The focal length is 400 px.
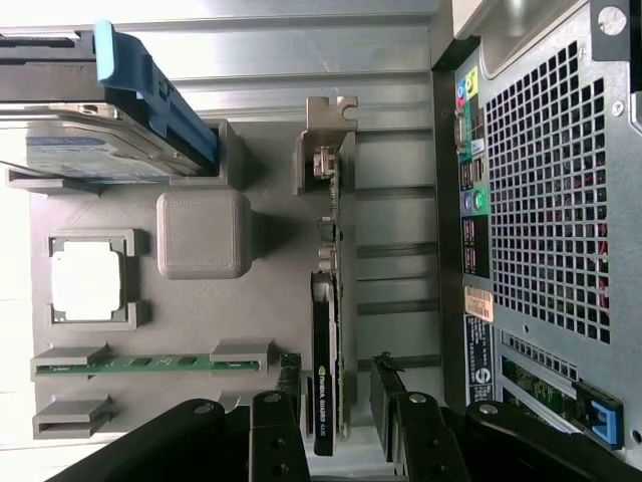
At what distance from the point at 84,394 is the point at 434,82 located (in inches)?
12.29

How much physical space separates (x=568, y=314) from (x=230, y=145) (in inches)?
7.54

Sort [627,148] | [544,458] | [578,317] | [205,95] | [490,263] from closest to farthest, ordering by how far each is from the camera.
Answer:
1. [544,458]
2. [627,148]
3. [578,317]
4. [490,263]
5. [205,95]

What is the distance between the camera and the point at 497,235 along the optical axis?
0.212 meters

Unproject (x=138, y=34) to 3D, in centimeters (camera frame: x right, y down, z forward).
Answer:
(-12.5, -14.5, 26.9)

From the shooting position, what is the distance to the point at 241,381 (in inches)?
10.54

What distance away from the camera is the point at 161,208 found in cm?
12.7

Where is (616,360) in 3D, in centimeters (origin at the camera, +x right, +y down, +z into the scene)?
(10.0, 3.9, 13.2)

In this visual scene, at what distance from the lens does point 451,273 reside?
0.260m

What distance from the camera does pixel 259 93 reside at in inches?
10.70

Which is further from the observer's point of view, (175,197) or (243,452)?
(175,197)

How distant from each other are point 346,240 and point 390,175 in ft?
0.183

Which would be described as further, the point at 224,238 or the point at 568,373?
the point at 568,373

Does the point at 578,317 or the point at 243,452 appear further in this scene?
the point at 578,317

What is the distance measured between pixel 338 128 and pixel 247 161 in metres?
0.133

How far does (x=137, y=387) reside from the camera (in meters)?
0.266

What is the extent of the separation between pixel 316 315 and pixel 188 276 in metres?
0.081

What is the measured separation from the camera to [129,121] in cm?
12.8

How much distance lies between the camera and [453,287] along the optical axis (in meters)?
0.261

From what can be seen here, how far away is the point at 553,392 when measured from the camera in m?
0.186

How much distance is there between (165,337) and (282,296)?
8.4 centimetres

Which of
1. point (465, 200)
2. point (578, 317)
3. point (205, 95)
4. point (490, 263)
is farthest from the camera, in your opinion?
point (205, 95)

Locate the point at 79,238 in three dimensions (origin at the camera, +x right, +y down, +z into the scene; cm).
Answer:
(-15.4, -0.5, 25.1)
